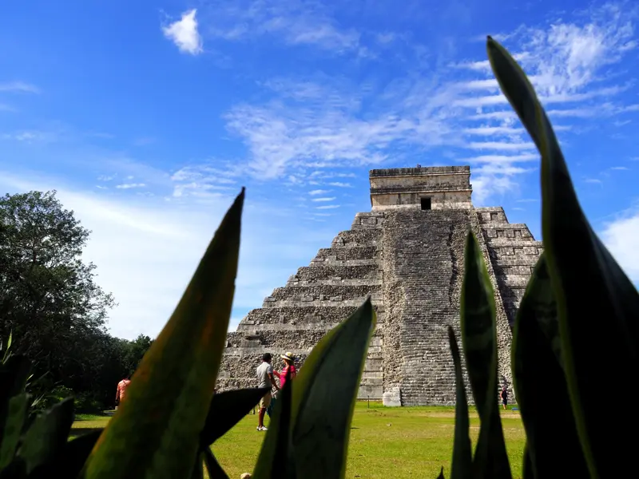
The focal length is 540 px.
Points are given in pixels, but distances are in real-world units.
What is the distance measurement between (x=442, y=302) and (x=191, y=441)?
60.3 feet

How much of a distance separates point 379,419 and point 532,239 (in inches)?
516

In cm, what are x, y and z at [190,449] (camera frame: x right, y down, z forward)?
(-11, 18, 46)

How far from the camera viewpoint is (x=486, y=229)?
2127 centimetres

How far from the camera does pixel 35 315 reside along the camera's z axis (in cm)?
2305

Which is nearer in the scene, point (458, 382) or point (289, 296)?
point (458, 382)

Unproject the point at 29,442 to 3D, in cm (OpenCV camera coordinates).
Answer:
(-32, 22, 59)

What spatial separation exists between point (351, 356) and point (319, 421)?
0.27 feet

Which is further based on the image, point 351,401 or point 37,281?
point 37,281

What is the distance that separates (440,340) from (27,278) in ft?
57.3

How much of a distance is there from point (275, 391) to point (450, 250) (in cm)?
943

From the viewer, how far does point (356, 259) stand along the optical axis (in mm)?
20594

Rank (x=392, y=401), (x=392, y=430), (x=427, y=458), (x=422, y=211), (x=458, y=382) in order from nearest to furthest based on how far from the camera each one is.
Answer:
(x=458, y=382) < (x=427, y=458) < (x=392, y=430) < (x=392, y=401) < (x=422, y=211)

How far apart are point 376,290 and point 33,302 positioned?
14882 millimetres

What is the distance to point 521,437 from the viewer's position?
6.80 meters

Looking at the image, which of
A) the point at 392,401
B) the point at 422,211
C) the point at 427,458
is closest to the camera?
the point at 427,458

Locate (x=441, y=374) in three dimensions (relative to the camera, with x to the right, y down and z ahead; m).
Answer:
(3.60, 4.00, 15.95)

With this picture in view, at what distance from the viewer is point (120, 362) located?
35.6 m

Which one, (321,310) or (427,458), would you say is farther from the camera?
(321,310)

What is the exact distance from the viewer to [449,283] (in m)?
18.9

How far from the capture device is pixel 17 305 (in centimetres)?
2230

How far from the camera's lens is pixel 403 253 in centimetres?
2017

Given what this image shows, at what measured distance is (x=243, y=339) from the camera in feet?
60.5
